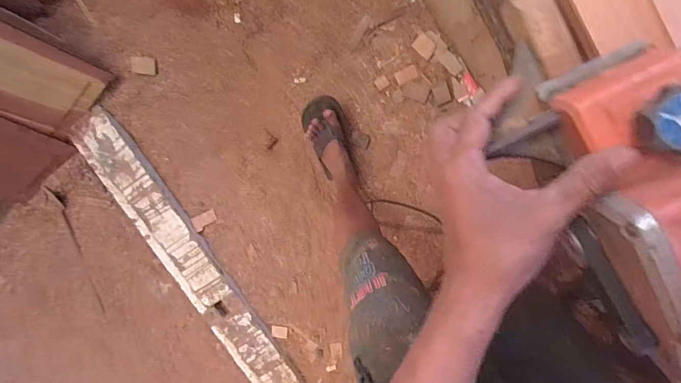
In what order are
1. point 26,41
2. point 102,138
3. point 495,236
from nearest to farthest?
1. point 495,236
2. point 26,41
3. point 102,138

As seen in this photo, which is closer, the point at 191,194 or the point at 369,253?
the point at 369,253

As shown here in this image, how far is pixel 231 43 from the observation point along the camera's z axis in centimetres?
117.1

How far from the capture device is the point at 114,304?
4.439ft

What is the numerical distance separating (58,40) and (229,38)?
0.52 meters

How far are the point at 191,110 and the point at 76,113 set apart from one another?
35.2 centimetres

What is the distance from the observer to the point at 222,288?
4.069ft

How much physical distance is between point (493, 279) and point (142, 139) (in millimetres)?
1233

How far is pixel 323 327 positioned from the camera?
124.0 centimetres

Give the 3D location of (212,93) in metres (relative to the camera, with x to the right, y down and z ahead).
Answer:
(-0.377, -0.290, 1.182)

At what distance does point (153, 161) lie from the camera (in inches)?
48.56

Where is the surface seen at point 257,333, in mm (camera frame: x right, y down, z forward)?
(-259, 444, 1251)

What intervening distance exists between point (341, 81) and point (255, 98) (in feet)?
0.84

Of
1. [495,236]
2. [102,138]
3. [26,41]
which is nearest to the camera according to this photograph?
[495,236]

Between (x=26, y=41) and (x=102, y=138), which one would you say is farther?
(x=102, y=138)

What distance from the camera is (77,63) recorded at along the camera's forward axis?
3.728ft

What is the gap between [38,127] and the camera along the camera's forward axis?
1.22 meters

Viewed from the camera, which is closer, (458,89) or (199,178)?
(458,89)

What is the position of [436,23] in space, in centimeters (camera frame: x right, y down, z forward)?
(26.1, -45.6, 108.6)

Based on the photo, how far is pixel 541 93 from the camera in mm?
288

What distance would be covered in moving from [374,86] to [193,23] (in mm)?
566

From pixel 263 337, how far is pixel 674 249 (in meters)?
1.20

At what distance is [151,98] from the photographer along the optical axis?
1212mm
